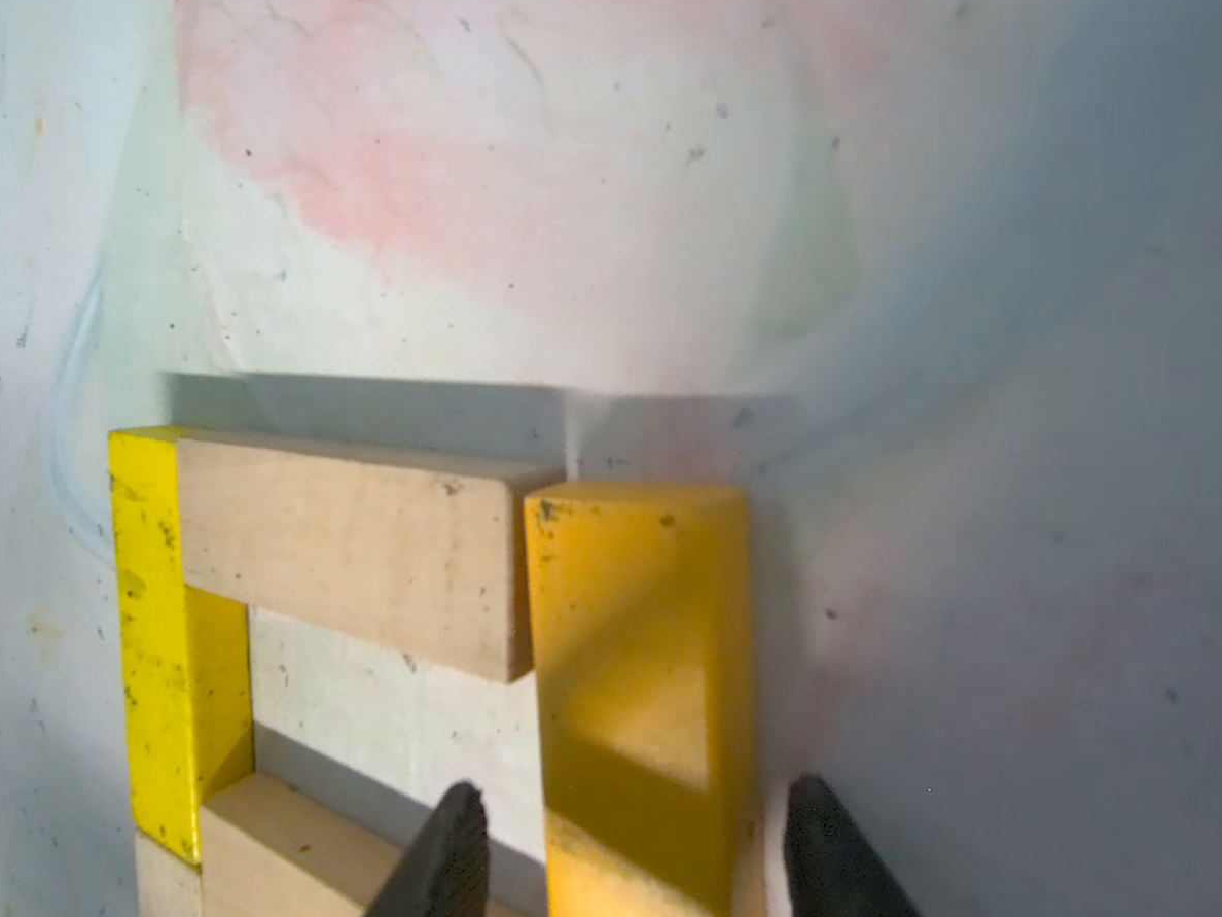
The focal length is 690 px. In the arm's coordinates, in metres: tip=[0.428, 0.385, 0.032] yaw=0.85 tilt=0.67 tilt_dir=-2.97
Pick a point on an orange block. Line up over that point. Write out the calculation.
Orange block: pixel (638, 629)
Going straight down, the gripper lands at: (621, 806)
Gap right in the image ≈ 0.005 m
Gap up in the image ≈ 0.024 m
Image right, in the arm's axes = (cos(yaw), sin(yaw)) = (cos(0.85), sin(0.85)) = (0.660, 0.751)
Image up, in the arm's axes = (-sin(yaw), cos(yaw)) = (-0.751, 0.660)
Move = gap right × image right + gap up × image up = 0.005 × (0.660, 0.751) + 0.024 × (-0.751, 0.660) = (-0.015, 0.020) m
Target = tip + move = (0.428, 0.385) + (-0.015, 0.020) = (0.413, 0.405) m
Distance to move = √((-0.015)² + 0.020²) = 0.025 m
Lined up before moving (within 0.02 m)? 0.025 ≥ 0.02, so no
